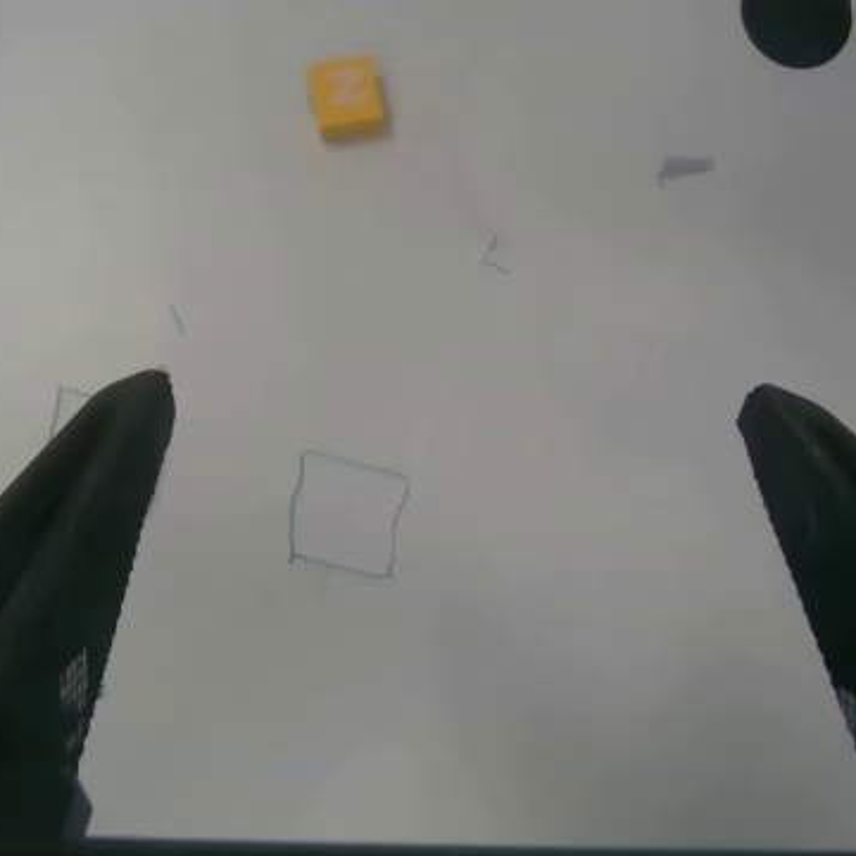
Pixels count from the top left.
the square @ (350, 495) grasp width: 46mm
